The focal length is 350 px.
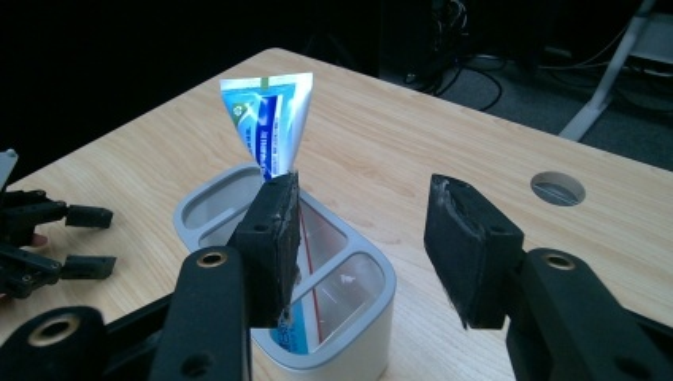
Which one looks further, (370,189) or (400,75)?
(400,75)

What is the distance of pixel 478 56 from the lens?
5.949 ft

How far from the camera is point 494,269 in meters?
0.074

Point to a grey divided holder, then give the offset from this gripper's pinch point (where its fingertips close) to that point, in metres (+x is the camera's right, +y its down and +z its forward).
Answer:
(359, 324), offset (0.002, 0.057, 0.050)

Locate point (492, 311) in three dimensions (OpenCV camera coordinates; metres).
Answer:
(0.035, 0.028, 0.078)

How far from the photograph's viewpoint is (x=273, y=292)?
0.254ft

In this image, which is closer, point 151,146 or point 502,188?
point 502,188

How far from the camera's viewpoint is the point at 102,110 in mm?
819

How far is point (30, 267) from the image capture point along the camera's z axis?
11.20 inches

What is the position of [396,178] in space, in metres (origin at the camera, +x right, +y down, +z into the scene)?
(0.067, -0.013, 0.384)

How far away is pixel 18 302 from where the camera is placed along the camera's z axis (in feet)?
1.065

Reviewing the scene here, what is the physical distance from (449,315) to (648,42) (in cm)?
149.7

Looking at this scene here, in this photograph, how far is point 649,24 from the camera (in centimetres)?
117.3

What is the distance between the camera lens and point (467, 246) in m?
0.078

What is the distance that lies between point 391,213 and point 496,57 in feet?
5.902

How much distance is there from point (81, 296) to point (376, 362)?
0.934 ft

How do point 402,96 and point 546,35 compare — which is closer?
point 402,96

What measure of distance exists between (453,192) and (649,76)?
80.12 inches
